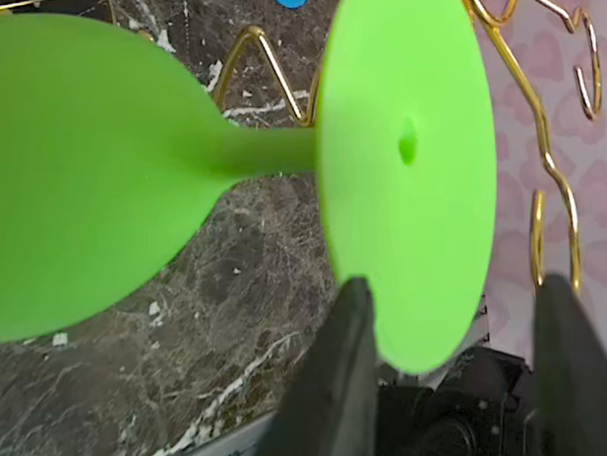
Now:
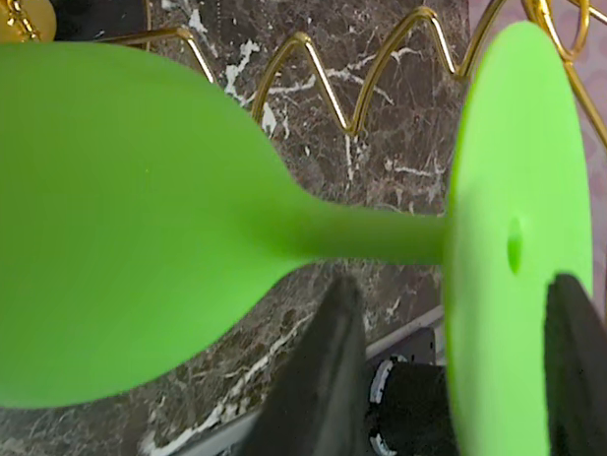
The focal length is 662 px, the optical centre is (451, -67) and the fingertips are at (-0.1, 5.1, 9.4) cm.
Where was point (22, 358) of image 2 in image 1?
out of view
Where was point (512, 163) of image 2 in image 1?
[400, 70]
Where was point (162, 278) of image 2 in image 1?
[98, 206]
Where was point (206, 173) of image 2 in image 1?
[138, 112]
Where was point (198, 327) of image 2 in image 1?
[140, 253]
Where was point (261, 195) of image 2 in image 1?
[189, 125]
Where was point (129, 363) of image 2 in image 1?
[79, 292]
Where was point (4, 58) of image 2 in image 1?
out of view
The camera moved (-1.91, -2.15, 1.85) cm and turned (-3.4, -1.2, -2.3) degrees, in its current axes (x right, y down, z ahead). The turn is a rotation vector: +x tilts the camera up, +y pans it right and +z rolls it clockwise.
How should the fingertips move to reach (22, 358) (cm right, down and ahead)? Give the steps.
In image 1: out of view, so can't triangulate
Estimated depth ≈ 14.2 cm
Right of the camera ≈ -9.2 cm
Down from the camera ≈ 8.5 cm
From the fingertips = (right, down, depth) - fingertips = (-9.2, 8.5, 14.2) - (-0.1, 5.1, 9.4) = (-9.1, 3.4, 4.8) cm
Is that point where the fingertips would close? no
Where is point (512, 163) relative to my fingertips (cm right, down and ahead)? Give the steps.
In image 1: (400, 70)
Lens distortion: small
Corrected for the turn = (400, 70) rotated by (3.4, 1.2, 2.3) degrees = (410, 27)
Shift in y = 27 - 163 = -136 px
Pixels from centre = 27 - (-67) = 94 px
Depth = (focal length · move down - pixels from centre · move ahead) / shift = (662 · (-2.15) - 94 · 1.85) / (-136) = (-1423.3 - 173.9) / (-136) = -1597.2 / (-136) = 11.7 cm
Right of the camera ≈ 1.1 cm
Down from the camera ≈ 3.8 cm
From the fingertips = (right, down, depth) - fingertips = (1.1, 3.8, 11.7) - (-0.1, 5.1, 9.4) = (1.2, -1.3, 2.3) cm
Is that point where the fingertips would close? no
